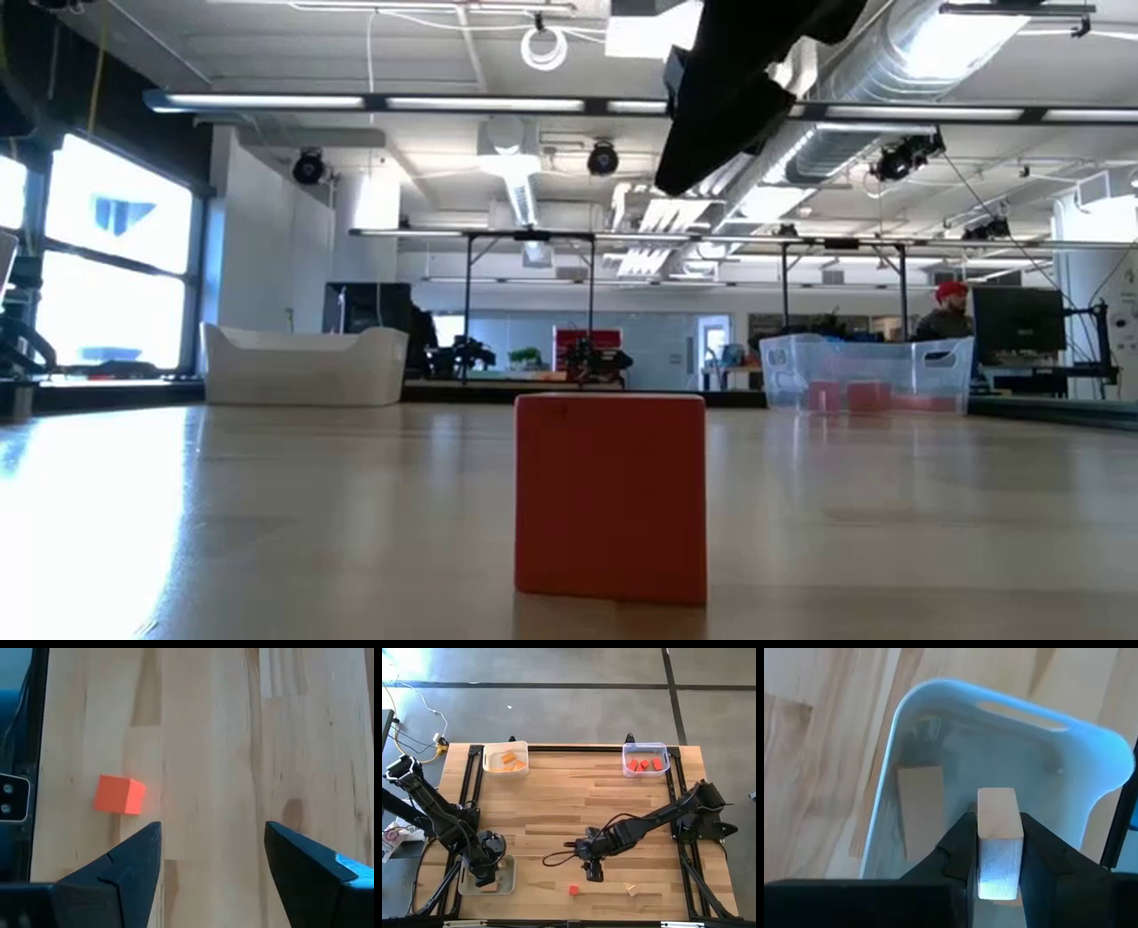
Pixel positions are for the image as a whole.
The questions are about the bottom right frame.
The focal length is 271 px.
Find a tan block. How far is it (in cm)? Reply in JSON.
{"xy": [998, 824], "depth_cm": 9.0}
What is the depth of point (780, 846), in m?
0.186
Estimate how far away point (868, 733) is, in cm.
19.3
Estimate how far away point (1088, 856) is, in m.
0.259
